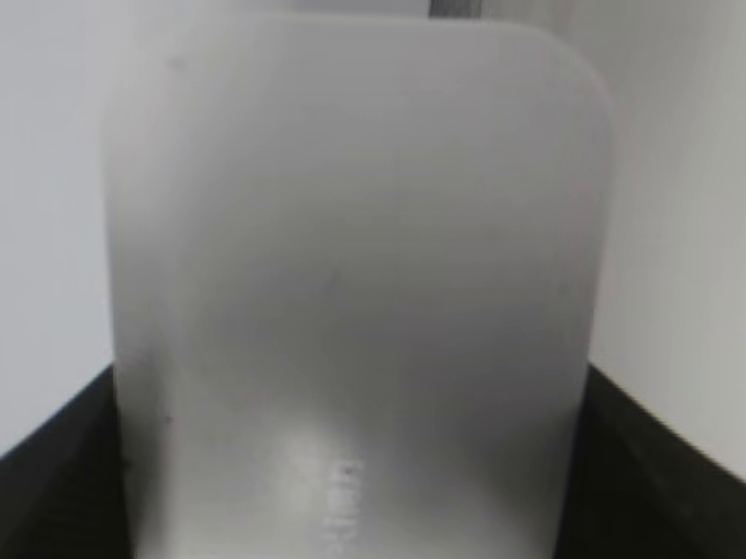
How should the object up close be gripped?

Gently, by its two opposite sides.

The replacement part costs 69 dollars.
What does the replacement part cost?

69 dollars

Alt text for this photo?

Blurry close-up of a pale, rounded object

Check whether the point at (361, 242) sits less than 20 mm away from the jaw tips. Reply YES or NO.

NO

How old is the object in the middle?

Can't tell from the photo.

